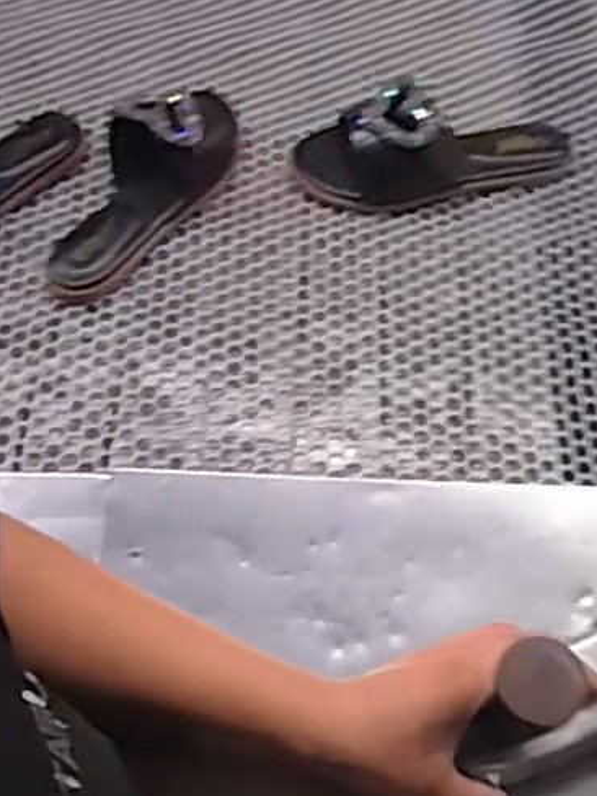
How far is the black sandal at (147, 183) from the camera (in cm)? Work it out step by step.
Opposite edges: (187, 90), (94, 300)
True span ≈ 18.9 cm
Span in pixels = √((187 − 94)² + (300 − 90)²) = 230 px
Focal length ≈ 930 px
Distance from the camera = focal length × true span / span in pixels = 930 × 18.9 / 230 = 76.4 cm
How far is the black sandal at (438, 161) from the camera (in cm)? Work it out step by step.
Opposite edges: (296, 179), (558, 127)
True span ≈ 22.9 cm
Span in pixels = √((558 − 296)² + (179 − 127)²) = 267 px
Distance from the camera = focal length × true span / span in pixels = 930 × 22.9 / 267 = 79.8 cm
